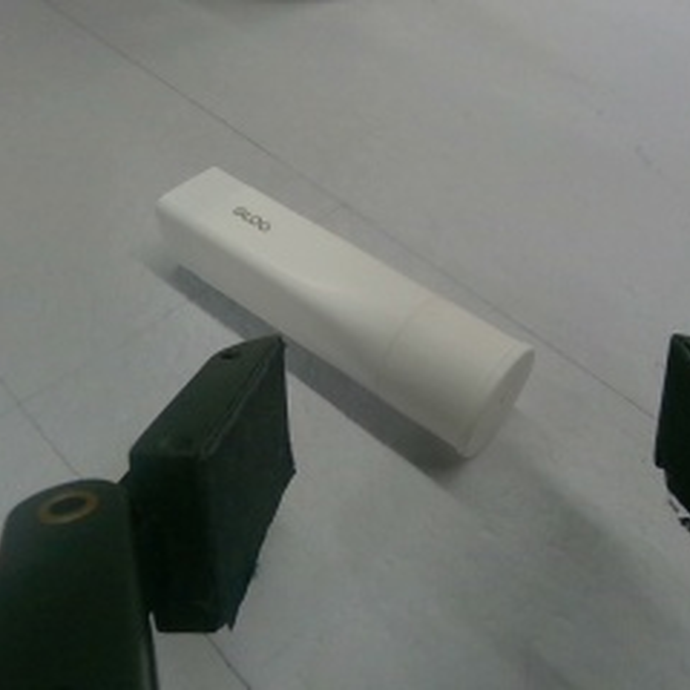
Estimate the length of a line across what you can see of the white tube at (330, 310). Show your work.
Real size ≈ 2.3 cm
Opposite edges: (308, 347), (366, 254)
Size in pixels = sqrt((366 - 308)^2 + (347 - 254)^2) = 110 px
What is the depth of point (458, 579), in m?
0.114
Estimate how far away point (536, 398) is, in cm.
14.0
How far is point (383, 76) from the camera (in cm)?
21.8
